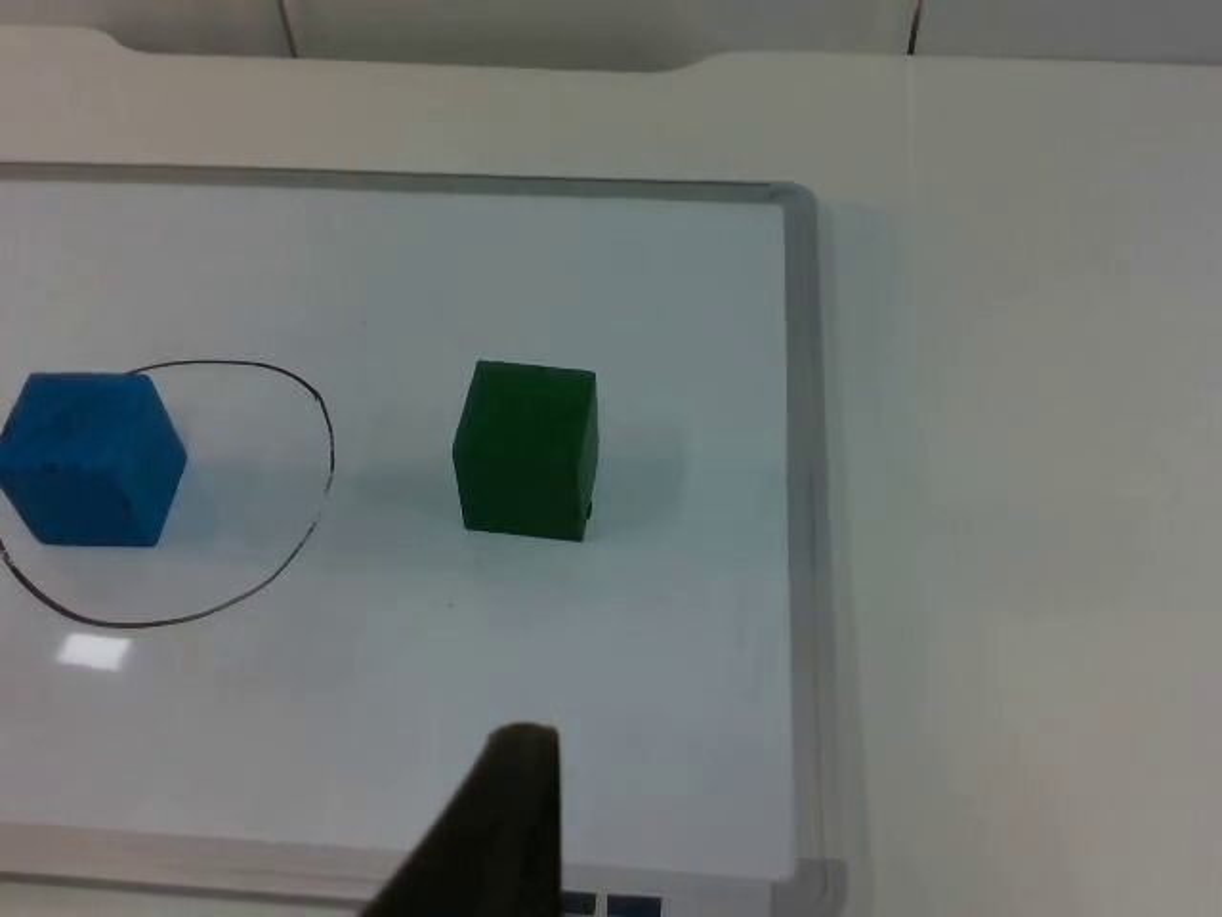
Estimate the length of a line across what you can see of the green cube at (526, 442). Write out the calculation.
Actual span ~ 6.8 cm
Opposite edges: (517, 534), (534, 366)
Span in the image = sqrt((534 - 517)**2 + (534 - 366)**2) = 169 px
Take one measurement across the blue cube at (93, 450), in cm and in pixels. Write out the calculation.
Actual span ~ 6.9 cm
Opposite edges: (93, 373), (93, 545)
Span in the image = 545 - 373 = 172 px
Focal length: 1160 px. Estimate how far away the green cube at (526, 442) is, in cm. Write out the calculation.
Depth = focal length * actual span / span in the image = 1160 * 6.8 / 169 = 46.7 cm
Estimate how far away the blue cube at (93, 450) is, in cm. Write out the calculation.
Depth = focal length * actual span / span in the image = 1160 * 6.9 / 172 = 46.5 cm
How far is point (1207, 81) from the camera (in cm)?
67.0
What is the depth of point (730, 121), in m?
0.665
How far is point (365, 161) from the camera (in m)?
0.654
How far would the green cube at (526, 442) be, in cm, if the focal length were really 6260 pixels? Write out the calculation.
Depth = focal length * actual span / span in the image = 6260 * 6.8 / 169 = 251.9 cm
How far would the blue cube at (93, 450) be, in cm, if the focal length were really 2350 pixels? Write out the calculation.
Depth = focal length * actual span / span in the image = 2350 * 6.9 / 172 = 94.3 cm
